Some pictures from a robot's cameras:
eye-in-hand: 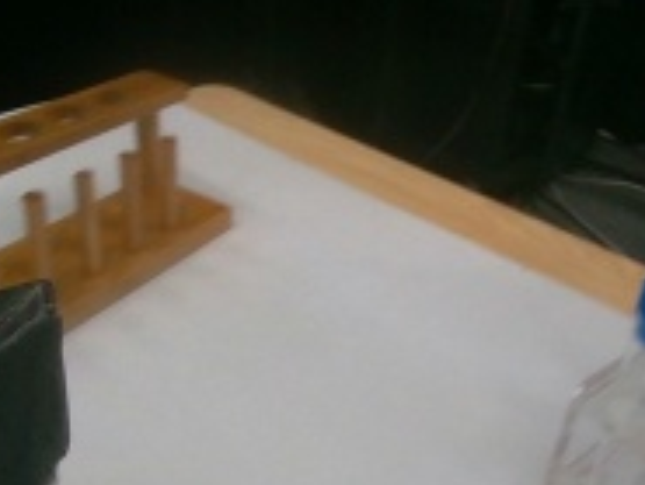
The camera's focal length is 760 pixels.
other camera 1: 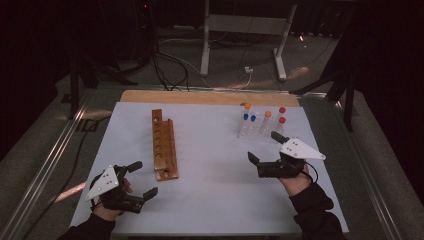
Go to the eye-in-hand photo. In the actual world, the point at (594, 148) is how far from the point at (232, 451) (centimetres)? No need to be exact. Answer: 208 cm
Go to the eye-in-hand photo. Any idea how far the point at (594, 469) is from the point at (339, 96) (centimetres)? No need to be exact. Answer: 149 cm
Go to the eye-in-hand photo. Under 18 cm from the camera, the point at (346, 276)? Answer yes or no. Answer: no
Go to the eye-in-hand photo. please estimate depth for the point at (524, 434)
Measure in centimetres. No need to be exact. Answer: 34 cm
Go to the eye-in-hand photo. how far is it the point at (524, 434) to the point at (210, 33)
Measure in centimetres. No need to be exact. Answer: 145 cm
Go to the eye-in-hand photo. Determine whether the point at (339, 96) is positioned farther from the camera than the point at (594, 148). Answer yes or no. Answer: no
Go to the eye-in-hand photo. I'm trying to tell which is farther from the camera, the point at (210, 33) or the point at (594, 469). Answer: the point at (210, 33)
